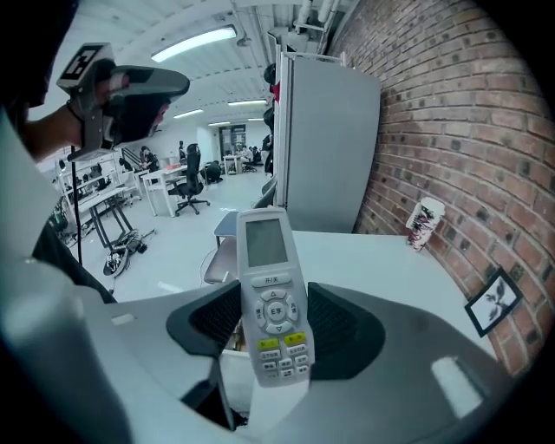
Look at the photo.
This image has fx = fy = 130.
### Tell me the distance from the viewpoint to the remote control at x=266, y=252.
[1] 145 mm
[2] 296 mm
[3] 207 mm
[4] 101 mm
[4] 101 mm

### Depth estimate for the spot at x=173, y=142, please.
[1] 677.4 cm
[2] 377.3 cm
[2] 377.3 cm

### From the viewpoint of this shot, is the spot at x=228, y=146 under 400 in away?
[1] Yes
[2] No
[1] Yes

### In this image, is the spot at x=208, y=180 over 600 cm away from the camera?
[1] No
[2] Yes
[1] No

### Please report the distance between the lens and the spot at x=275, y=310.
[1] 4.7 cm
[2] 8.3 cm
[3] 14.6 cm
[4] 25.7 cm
[2] 8.3 cm

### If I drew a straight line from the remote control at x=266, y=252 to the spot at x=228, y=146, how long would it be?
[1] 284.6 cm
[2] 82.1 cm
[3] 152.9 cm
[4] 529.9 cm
[4] 529.9 cm

